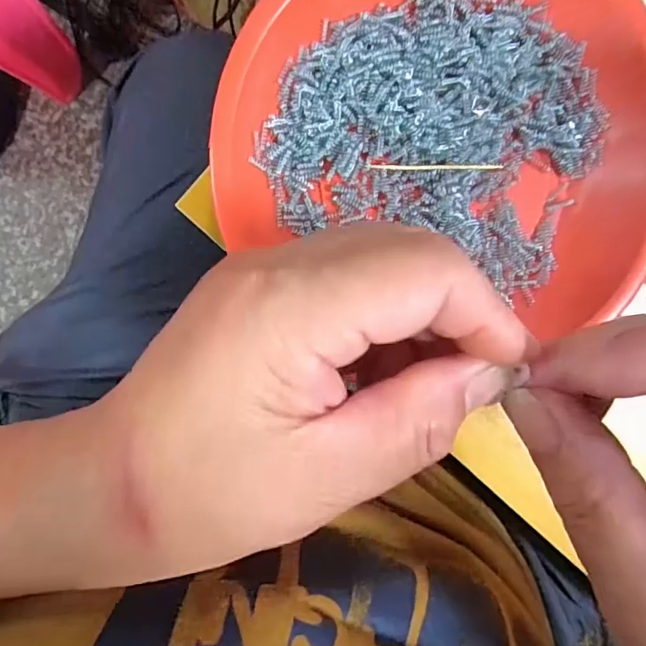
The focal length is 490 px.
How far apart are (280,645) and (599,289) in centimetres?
19.2

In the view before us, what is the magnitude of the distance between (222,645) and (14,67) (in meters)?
0.64

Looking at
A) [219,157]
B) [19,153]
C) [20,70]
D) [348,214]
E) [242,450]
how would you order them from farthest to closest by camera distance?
[19,153], [20,70], [348,214], [219,157], [242,450]

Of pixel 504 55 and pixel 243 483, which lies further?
pixel 504 55

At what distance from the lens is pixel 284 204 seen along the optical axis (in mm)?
218

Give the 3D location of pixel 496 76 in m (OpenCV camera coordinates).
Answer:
(0.075, -0.107, 0.213)

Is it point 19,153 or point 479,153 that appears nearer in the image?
point 479,153

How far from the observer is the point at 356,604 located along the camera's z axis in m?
0.17

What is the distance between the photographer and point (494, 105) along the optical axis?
0.22m

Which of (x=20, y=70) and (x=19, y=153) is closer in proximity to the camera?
(x=20, y=70)

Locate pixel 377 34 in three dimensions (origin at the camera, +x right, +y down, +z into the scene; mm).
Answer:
(23, -123, 209)

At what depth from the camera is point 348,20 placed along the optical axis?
0.679ft

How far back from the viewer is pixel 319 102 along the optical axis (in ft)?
0.70

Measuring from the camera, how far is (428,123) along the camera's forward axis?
0.703 ft

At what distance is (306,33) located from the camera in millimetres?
205

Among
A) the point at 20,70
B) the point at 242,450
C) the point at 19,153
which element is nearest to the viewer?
the point at 242,450

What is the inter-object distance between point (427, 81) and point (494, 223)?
0.07 meters

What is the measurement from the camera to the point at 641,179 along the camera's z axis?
0.21m

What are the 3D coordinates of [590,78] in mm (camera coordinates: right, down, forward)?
(118, -108, 217)

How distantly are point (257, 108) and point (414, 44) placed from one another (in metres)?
0.07

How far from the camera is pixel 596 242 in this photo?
0.22 m

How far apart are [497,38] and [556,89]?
3.7 cm

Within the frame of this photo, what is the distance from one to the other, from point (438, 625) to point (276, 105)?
22.3cm
